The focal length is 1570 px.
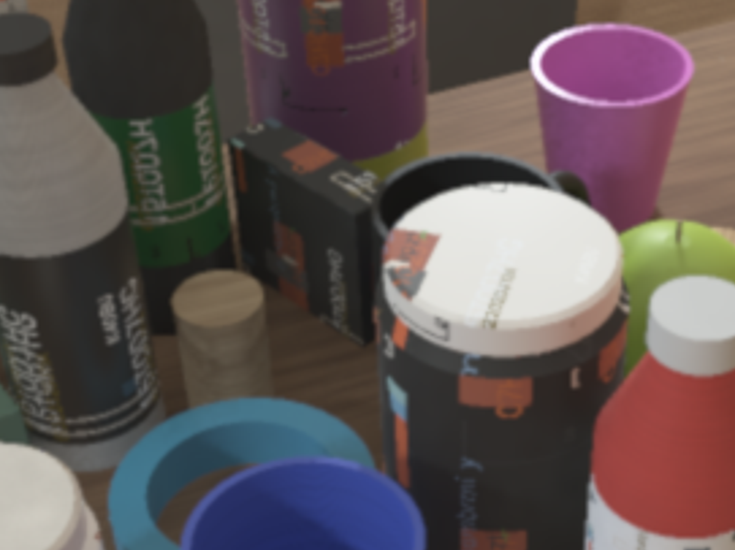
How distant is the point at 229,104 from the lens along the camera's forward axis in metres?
1.953

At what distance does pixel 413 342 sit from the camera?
509 millimetres

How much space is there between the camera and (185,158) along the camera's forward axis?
67.0cm

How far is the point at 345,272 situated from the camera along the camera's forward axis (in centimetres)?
69.0
